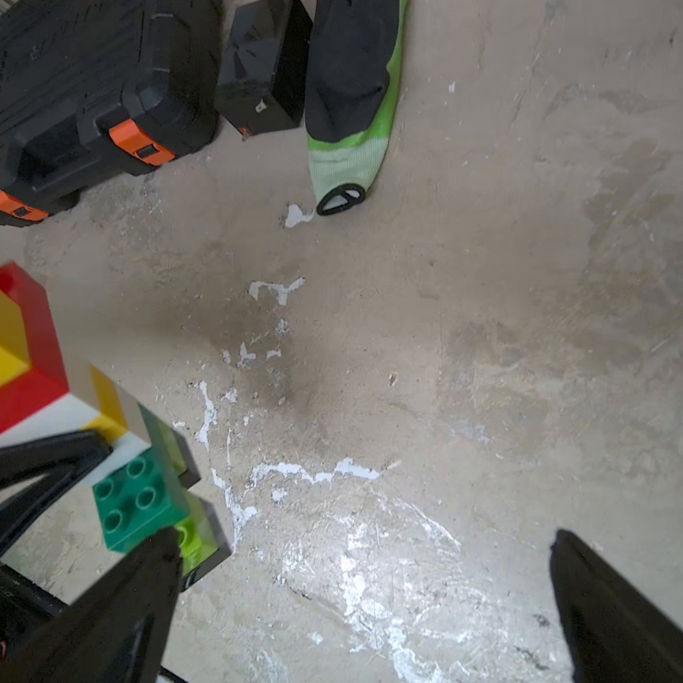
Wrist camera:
<question>How big is the gap between the gripper tips and the black-and-green glove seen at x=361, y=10?</question>
<answer>0.401 metres.</answer>
